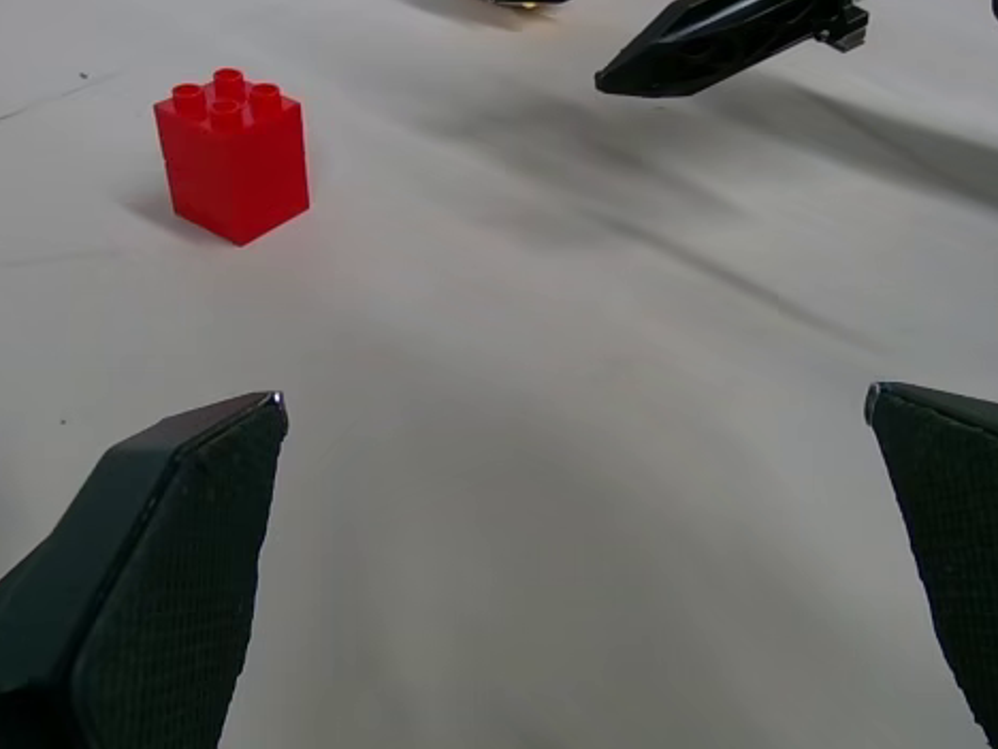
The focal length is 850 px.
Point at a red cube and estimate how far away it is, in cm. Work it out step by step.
Pixel: (233, 148)
Edges: (219, 71), (253, 239)
Size in the image = √((253 − 219)² + (239 − 71)²) = 171 px
True size ≈ 4.9 cm
Distance = focal length × true size / size in the image = 850 × 4.9 / 171 = 24.4 cm
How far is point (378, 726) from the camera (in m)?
0.147
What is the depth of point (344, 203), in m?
0.287
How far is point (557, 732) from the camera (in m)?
0.152
